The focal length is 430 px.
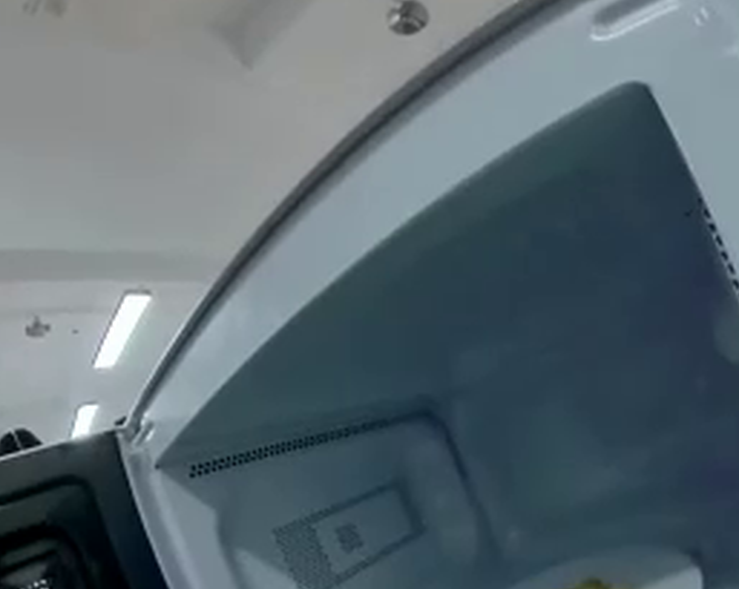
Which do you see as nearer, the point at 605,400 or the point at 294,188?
the point at 294,188

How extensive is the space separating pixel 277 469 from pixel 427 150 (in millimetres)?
255

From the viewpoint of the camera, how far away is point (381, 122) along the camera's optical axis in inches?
4.80

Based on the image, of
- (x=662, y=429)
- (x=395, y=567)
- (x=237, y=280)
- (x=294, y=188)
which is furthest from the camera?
(x=395, y=567)

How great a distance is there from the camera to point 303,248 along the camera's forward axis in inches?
5.61

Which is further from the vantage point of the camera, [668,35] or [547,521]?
[547,521]

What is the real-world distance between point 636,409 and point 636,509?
90mm

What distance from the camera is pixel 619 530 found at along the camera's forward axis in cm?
28.1

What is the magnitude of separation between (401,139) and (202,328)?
11.7 cm

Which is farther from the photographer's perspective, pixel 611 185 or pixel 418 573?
pixel 418 573

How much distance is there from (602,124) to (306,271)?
9.1 centimetres

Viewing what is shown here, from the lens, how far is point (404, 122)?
0.383 ft

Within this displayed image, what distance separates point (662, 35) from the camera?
2.81 inches

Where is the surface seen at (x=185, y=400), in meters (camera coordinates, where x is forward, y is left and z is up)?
(0.208, 0.085, -0.043)

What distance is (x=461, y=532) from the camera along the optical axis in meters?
0.366

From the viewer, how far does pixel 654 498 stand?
0.269m

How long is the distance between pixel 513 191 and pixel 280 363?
11.5 centimetres

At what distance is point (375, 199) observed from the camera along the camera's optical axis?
122mm

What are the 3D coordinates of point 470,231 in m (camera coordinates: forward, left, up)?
(0.125, -0.027, 0.018)

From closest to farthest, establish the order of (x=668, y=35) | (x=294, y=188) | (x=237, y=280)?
(x=668, y=35)
(x=294, y=188)
(x=237, y=280)

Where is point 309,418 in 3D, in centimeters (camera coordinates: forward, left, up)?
(32.0, 4.6, -8.4)

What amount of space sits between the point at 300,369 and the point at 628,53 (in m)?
0.169

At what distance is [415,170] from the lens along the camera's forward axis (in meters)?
0.112
